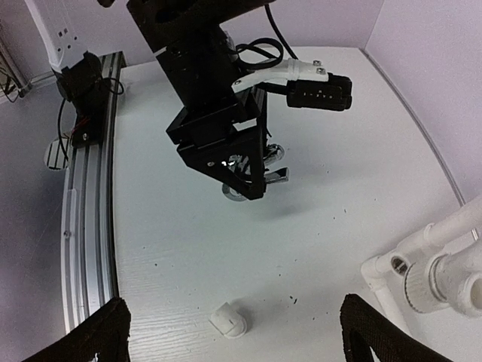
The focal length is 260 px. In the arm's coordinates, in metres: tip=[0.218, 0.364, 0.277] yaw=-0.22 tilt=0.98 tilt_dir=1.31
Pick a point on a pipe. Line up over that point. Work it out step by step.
Pipe: at (437, 264)
Spot straight below the gripper: (227, 314)
Error right in the image ≈ 0.121 m
Error up in the image ≈ 0.012 m
Image right, in the arm's axes = (cos(yaw), sin(yaw)) = (cos(-0.22), sin(-0.22)) = (0.976, -0.218)
Image up, in the arm's axes = (-sin(yaw), cos(yaw)) = (0.218, 0.976)
Move = error right · image right + error up · image up = 0.121 · (0.976, -0.218) + 0.012 · (0.218, 0.976) = (0.121, -0.015) m
Target = tip + move = (0.218, 0.364) + (0.121, -0.015) = (0.339, 0.349) m
Length of the move = √(0.121² + (-0.015)²) = 0.122 m
Lined up to begin with (within 0.02 m)? 0.122 ≥ 0.02, so no
